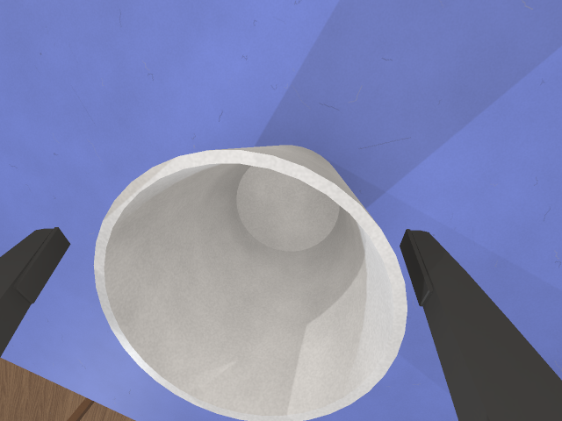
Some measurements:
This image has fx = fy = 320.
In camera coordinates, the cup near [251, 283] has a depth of 0.144m.
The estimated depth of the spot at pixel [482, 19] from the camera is 0.124m.
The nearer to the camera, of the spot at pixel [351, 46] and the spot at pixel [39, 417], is the spot at pixel [351, 46].
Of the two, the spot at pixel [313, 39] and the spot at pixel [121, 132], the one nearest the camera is the spot at pixel [313, 39].
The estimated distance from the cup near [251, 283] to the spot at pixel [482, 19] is 0.142m.
